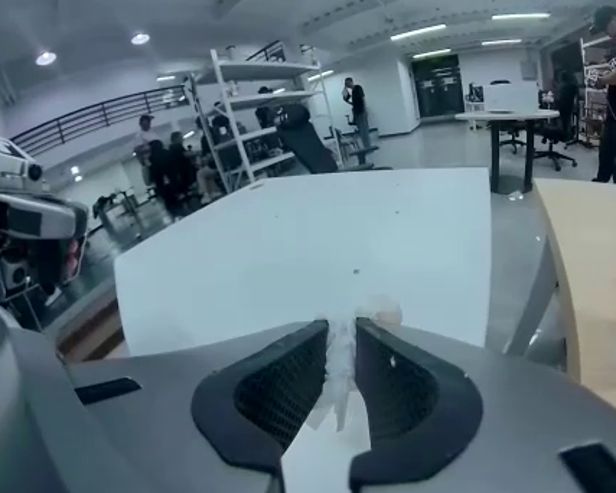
**I want to know how far the spot at pixel 224,139 is from the camera. I need it in feet. A rough figure will do. Leave out the unit.**
8

**Which sits closer to the camera, the spot at pixel 195,199 or the white tabletop near 302,245, in this frame?**
white tabletop near 302,245

**Estimate how far from the lens the spot at pixel 375,55 is. I need it in feet. A rough figure will do. Leave out the unit.**
14

**Can you tell how far the spot at pixel 508,267 is from the camera? I need it in feet. A rough figure will do. Leave out the unit.**
3

**Which is nearest the camera out of the spot at pixel 267,301 and the spot at pixel 225,146?**
spot at pixel 267,301

**How far apart are the spot at pixel 375,55 and the white tabletop near 302,245 in real space, point to point? I need it in feet. A rough figure will do. Leave out the unit.**
21

**Give the depth of the spot at pixel 507,104 relative to the camera. I need it in feet. A rough figure will do. Leave out the unit.**
4

